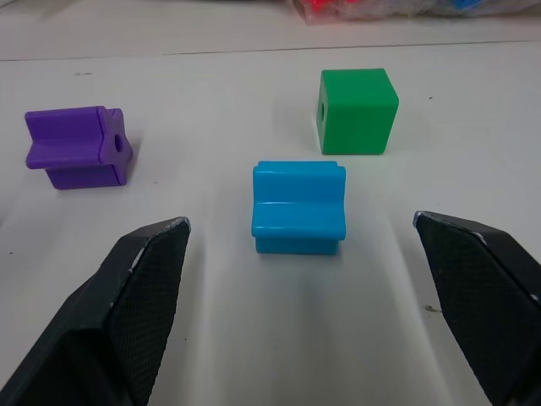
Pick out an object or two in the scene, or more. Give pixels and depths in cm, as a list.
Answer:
- blue block [299, 208]: 11.3 cm

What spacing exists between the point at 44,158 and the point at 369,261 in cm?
13.1

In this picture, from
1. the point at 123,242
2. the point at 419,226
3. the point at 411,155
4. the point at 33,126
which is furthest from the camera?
the point at 411,155

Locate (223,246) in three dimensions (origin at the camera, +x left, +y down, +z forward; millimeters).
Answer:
(18, 17, 125)

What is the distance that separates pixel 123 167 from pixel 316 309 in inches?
4.10

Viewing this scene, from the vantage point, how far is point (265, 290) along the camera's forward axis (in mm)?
113

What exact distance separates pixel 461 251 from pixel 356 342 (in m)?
0.04

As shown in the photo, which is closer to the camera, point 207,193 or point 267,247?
point 267,247

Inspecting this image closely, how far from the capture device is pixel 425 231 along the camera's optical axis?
9.6 cm

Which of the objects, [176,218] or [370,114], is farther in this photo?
[370,114]

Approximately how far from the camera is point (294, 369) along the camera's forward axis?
0.315 feet

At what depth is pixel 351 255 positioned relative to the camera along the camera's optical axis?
4.79 inches

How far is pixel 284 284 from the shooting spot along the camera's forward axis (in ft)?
0.38

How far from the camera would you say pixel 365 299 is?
11.0 cm

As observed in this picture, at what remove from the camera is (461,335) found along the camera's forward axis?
7.8 cm

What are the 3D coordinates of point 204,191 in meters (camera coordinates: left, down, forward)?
(0.029, -0.004, 0.145)

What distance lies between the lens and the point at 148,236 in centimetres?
7.6

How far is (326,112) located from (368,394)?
108mm
